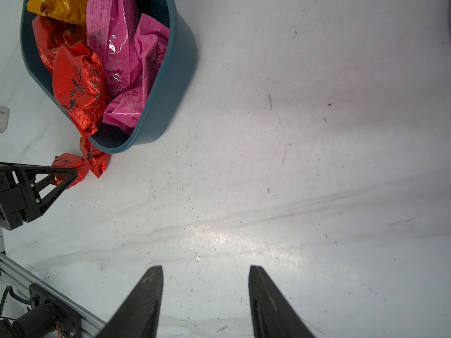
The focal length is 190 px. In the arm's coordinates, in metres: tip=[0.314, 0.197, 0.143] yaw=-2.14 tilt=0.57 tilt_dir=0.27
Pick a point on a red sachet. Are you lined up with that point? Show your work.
Red sachet: at (78, 71)
Where the gripper would land: (258, 209)
Offset right in the picture: about -0.166 m
Offset up in the picture: about 0.133 m
Picture right, in the arm's axes = (cos(yaw), sin(yaw)) = (cos(-2.14), sin(-2.14)) = (-0.539, -0.842)
Picture up, in the arm's axes = (-sin(yaw), cos(yaw)) = (0.842, -0.539)
Move = offset right * picture right + offset up * picture up = -0.166 * (-0.539, -0.842) + 0.133 * (0.842, -0.539) = (0.201, 0.068) m
New position = tip + move = (0.314, 0.197) + (0.201, 0.068) = (0.515, 0.265) m
Distance to move = sqrt(0.201^2 + 0.068^2) = 0.212 m
Lined up (within 0.02 m)? 0.212 >= 0.02, so no
